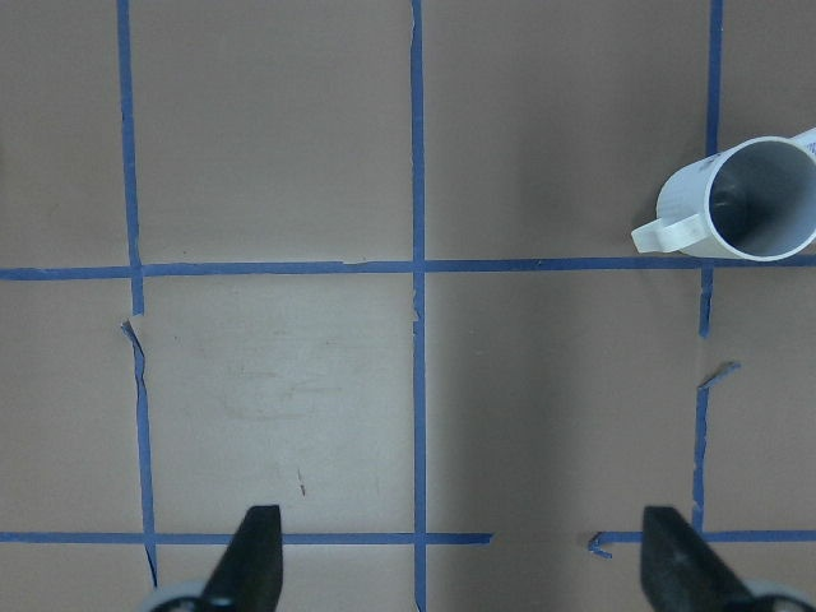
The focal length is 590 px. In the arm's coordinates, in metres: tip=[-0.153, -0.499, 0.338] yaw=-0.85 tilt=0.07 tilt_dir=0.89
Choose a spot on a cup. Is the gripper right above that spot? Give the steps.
Cup: pixel (746, 202)
Going straight down, the gripper lands at: (434, 357)
Gap right in the picture ≈ 0.258 m
Gap up in the picture ≈ 0.125 m
Picture right, in the arm's axes = (cos(yaw), sin(yaw)) = (cos(-0.85), sin(-0.85)) = (0.660, -0.751)
Picture up, in the arm's axes = (-sin(yaw), cos(yaw)) = (0.751, 0.660)
Move = gap right * picture right + gap up * picture up = 0.258 * (0.660, -0.751) + 0.125 * (0.751, 0.660) = (0.264, -0.111) m
Target = tip + move = (-0.153, -0.499) + (0.264, -0.111) = (0.111, -0.610) m
Distance to move = sqrt(0.264^2 + (-0.111)^2) = 0.286 m
Lined up (within 0.02 m)? 0.286 >= 0.02, so no
